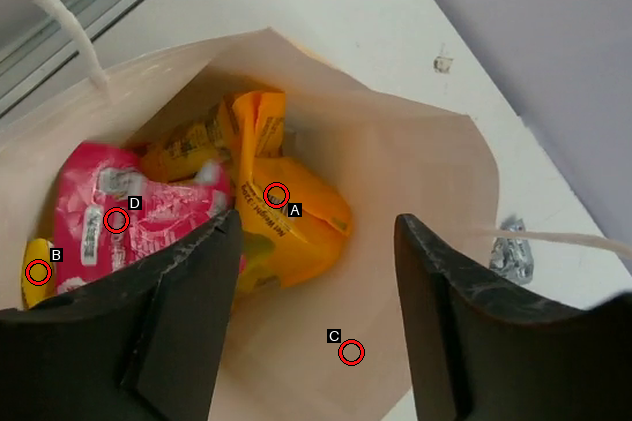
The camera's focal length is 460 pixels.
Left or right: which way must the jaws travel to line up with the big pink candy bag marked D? left
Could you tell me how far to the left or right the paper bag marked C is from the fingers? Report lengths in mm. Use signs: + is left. -16
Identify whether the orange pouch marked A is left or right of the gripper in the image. left
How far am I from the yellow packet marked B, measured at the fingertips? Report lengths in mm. 139
